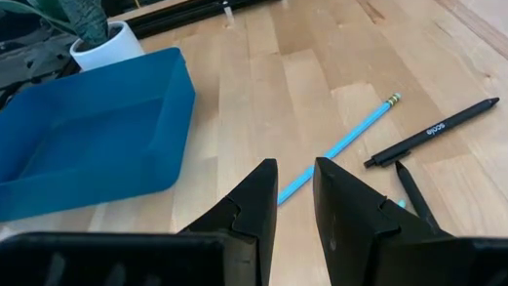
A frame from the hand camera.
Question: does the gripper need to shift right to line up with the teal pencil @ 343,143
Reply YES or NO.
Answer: YES

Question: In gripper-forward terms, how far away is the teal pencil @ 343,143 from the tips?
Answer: 189 mm

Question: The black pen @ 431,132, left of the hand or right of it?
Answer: Right

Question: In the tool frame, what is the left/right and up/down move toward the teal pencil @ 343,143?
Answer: Right 64 mm, then down 76 mm

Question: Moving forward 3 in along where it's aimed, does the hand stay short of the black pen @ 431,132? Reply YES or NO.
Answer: YES

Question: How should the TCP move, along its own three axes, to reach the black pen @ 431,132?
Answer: Right 139 mm, then down 56 mm, then forward 170 mm

